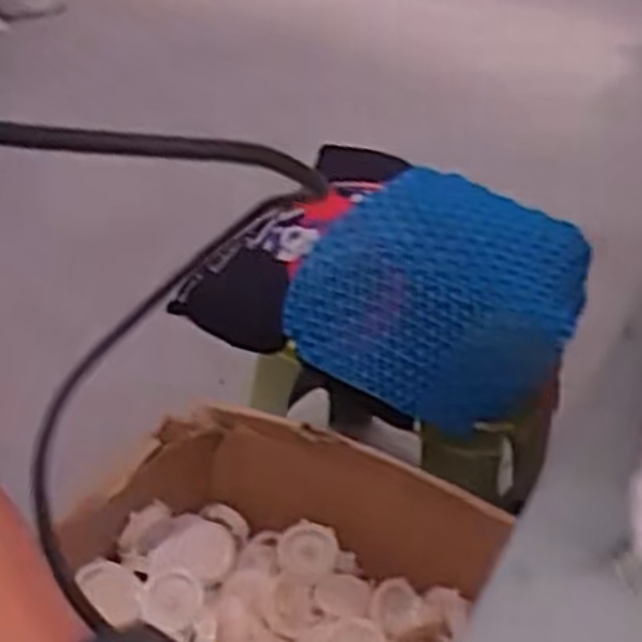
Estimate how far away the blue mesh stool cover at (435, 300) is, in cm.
113.4
